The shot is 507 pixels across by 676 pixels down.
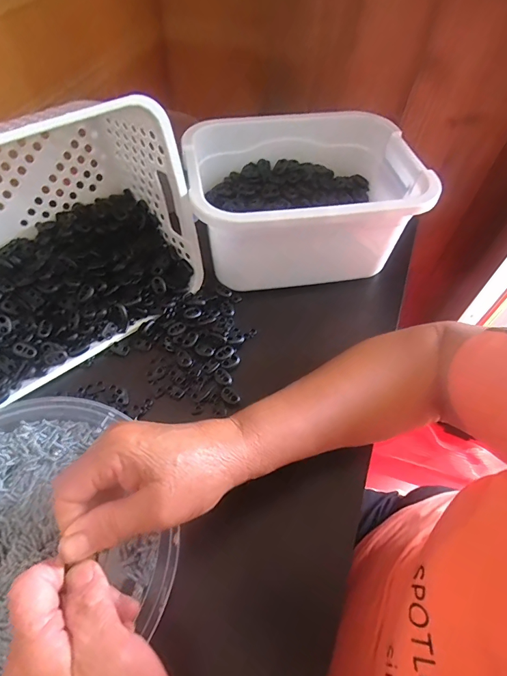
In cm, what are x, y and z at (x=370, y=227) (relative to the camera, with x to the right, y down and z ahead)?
(11.7, -11.2, 38.8)

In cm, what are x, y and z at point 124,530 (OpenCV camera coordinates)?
(-7.5, 11.1, 21.8)

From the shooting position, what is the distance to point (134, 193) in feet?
1.43

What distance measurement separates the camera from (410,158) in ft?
1.40

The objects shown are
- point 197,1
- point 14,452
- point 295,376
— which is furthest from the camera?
point 197,1

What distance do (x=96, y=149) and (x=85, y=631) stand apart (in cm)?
41.6

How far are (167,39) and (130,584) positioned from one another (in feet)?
2.99

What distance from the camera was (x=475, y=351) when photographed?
0.29 meters

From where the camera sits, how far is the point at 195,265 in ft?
1.40

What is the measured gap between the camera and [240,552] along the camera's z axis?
0.49 meters

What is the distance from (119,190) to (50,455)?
0.972 ft

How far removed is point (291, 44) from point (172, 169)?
37.7 centimetres

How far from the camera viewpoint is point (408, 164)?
16.99 inches

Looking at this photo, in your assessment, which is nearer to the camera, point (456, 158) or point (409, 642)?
point (409, 642)

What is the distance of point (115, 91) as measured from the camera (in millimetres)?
671

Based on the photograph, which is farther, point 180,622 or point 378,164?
point 378,164

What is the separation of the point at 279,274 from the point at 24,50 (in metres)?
0.44

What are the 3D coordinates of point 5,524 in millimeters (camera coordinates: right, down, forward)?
(-194, 146, 294)

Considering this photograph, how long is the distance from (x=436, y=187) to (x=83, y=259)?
0.37 m

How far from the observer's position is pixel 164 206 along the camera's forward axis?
40.9 centimetres

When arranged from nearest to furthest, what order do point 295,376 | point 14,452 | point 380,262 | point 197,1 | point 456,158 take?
point 14,452 → point 380,262 → point 295,376 → point 197,1 → point 456,158

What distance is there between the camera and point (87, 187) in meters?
0.41

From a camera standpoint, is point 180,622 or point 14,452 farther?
point 180,622
